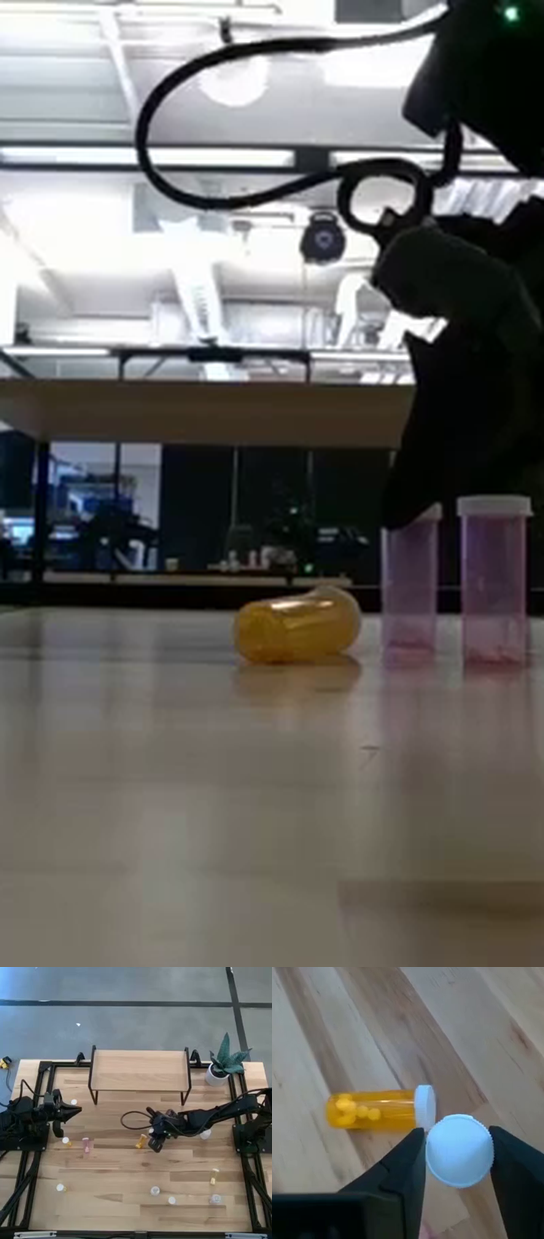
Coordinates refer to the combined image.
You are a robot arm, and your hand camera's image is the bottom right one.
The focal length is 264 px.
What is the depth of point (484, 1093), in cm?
16.5
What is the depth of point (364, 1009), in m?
0.194
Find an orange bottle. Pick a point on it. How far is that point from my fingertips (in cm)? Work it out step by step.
Where the fingertips would meet: at (460, 1138), depth ~ 10.9 cm
Orange bottle: at (375, 1107), depth ~ 15.8 cm
Ahead = object depth - fingertip depth = 15.8 - 10.9 = 4.9 cm
Right of the fingertips ~ -4.6 cm
Down from the fingertips ~ -1.0 cm
Distance = sqrt(ahead**2 + right**2 + down**2) = sqrt(4.9**2 + (-4.6)**2 + (-1.0)**2) = 6.8 cm
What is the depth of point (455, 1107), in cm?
16.5
